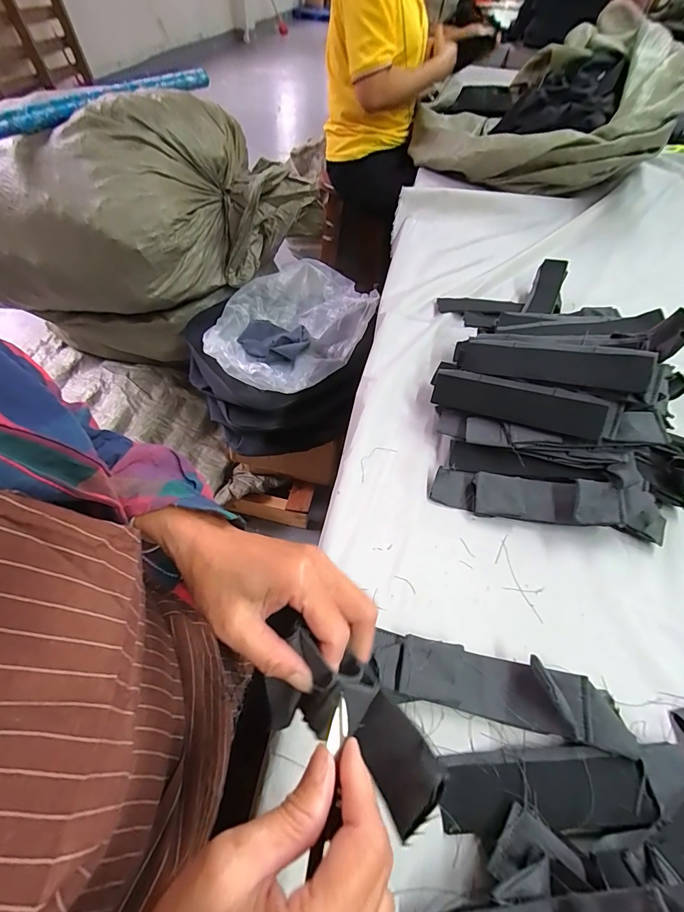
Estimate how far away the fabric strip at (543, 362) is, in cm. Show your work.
Endpoints: (454, 350), (653, 375)
Actual size ≈ 22.2 cm
Size in pixels = √((653 − 454)² + (375 − 350)²) = 201 px
Focal length ≈ 390 px
Depth = focal length × actual size / size in pixels = 390 × 22.2 / 201 = 43.1 cm
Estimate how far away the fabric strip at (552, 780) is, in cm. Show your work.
Endpoints: (440, 808), (653, 795)
Actual size ≈ 15.8 cm
Size in pixels = √((653 − 440)² + (808 − 795)²) = 213 px
Depth = focal length × actual size / size in pixels = 390 × 15.8 / 213 = 28.9 cm
